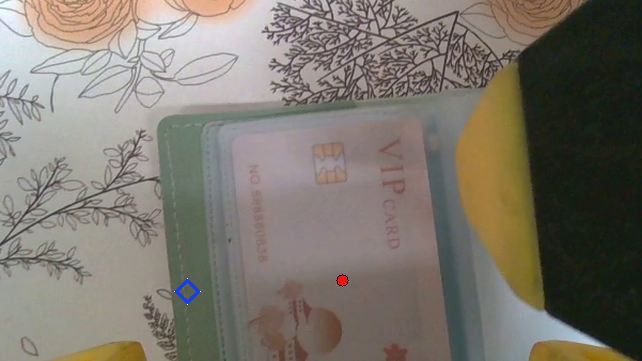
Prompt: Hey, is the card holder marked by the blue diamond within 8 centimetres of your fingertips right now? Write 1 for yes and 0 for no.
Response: 1

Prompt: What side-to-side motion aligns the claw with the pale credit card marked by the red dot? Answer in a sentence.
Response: The lateral offset of the pale credit card marked by the red dot from the gripper fingertips is 0.3 centimetres to the left.

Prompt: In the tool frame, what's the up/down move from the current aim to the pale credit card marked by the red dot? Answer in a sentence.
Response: In the gripper's frame, the pale credit card marked by the red dot sits relative to its pointing line, up or down, at 0.2 centimetres up.

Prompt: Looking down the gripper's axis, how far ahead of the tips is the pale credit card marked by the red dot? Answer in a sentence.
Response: In the pointing direction, the distance still to close between the jaws and the pale credit card marked by the red dot is 2.6 centimetres.

